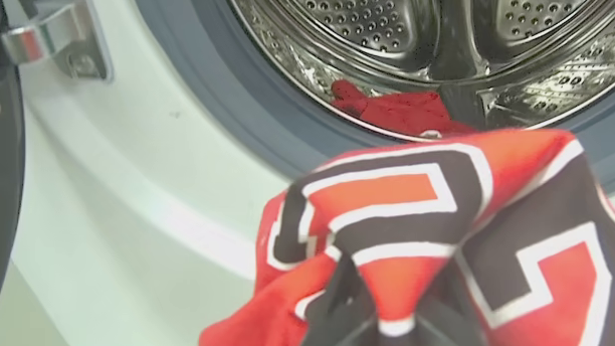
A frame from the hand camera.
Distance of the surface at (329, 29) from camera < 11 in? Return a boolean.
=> False
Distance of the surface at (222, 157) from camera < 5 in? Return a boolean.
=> False
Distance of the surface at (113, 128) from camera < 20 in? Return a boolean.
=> True
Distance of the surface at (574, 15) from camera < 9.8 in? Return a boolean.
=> False
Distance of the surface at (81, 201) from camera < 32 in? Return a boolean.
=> True
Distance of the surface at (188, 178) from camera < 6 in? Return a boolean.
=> False
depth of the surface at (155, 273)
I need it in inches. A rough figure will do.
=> The depth is 15 in.
